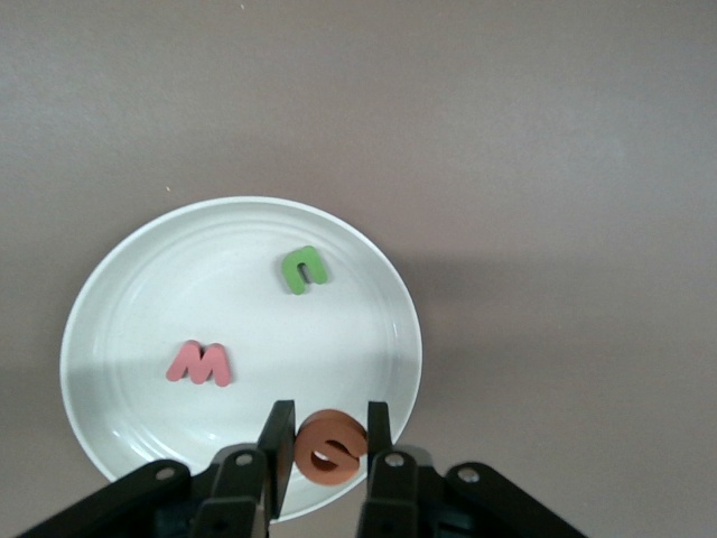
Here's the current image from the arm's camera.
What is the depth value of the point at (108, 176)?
About 23.6 centimetres from the camera.
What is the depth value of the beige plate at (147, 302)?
About 24.2 centimetres from the camera.
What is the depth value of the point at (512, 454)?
About 32.3 centimetres from the camera.
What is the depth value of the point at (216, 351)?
About 25.5 centimetres from the camera.
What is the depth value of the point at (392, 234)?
About 27.5 centimetres from the camera.
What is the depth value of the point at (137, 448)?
About 25.3 centimetres from the camera.
